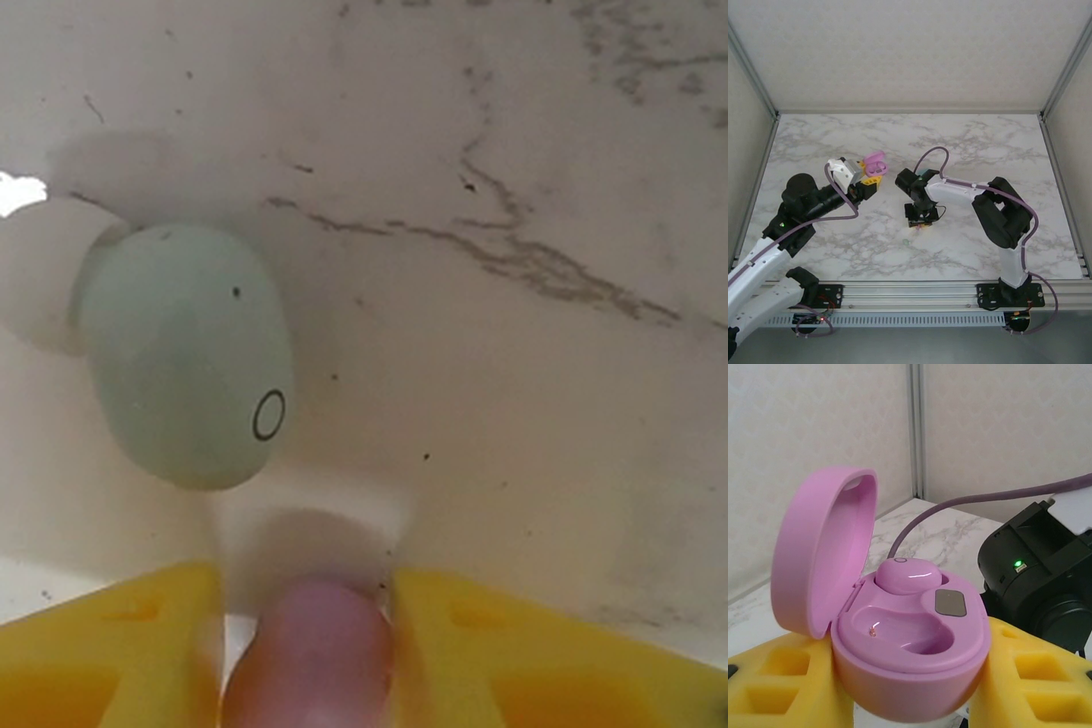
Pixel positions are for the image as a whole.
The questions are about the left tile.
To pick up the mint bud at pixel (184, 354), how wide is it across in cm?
1.5

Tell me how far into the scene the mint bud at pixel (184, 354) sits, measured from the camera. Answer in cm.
6.4

